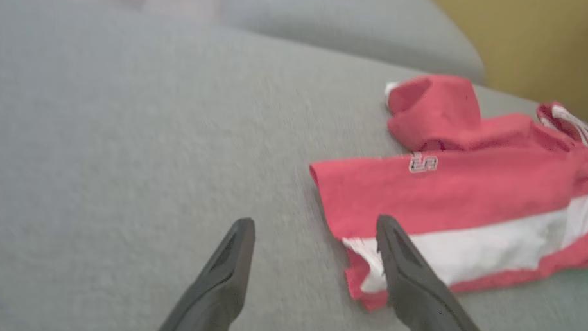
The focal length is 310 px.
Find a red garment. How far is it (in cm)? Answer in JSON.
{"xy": [509, 203], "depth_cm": 23.4}
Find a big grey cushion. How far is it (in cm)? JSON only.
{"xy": [332, 0], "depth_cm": 59.0}
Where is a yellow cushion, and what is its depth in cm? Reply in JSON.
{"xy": [572, 20], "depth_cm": 60.3}
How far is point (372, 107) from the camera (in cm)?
31.9
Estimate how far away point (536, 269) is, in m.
0.230
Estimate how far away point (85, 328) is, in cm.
13.8
